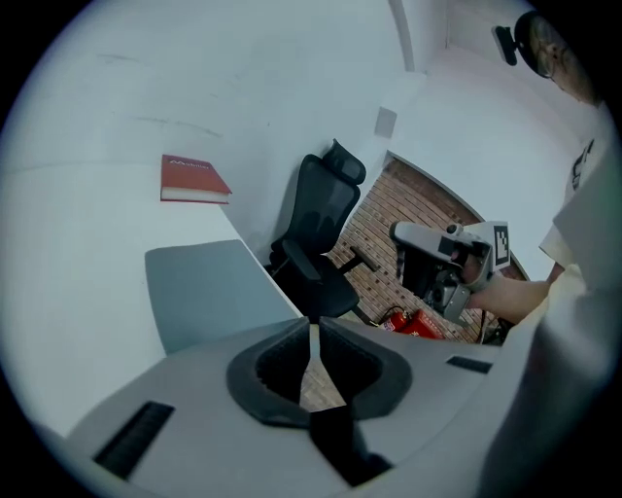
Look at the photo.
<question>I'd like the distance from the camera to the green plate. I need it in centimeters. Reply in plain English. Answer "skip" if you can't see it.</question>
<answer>skip</answer>
<question>Could you work out the distance between the spot at (395, 254) and the spot at (208, 133) in centimeters? Reply in plain English.</question>
<answer>The segment joining the spot at (395, 254) and the spot at (208, 133) has a length of 143.2 cm.</answer>
<question>Estimate how far the black office chair at (321, 244) lies from the spot at (356, 209) in the physical scene. I need it in centimeters. Reply in plain English. Answer "skip" if you can't see it.</question>
<answer>In the real scene, the spot at (356, 209) and the black office chair at (321, 244) are separated by 58.0 cm, point to point.</answer>
